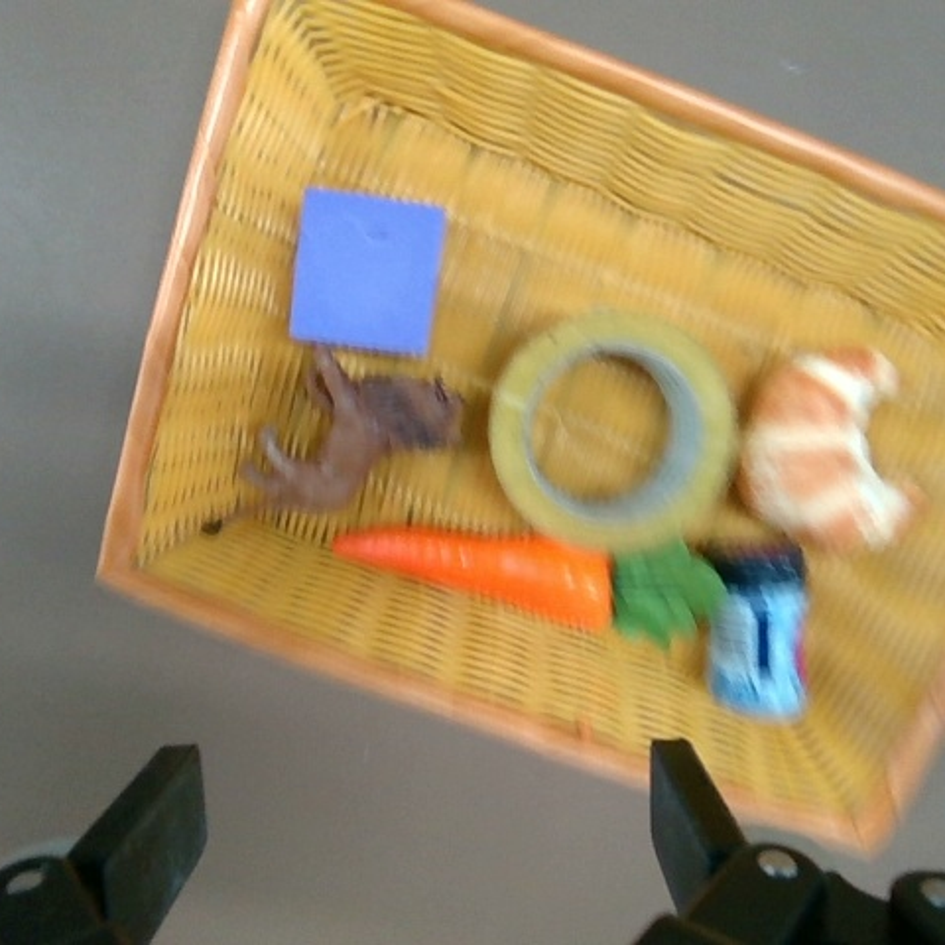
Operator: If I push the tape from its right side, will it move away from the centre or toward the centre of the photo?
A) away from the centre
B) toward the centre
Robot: B
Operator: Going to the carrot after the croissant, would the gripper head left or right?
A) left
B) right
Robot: A
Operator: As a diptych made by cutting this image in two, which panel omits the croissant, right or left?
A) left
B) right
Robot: A
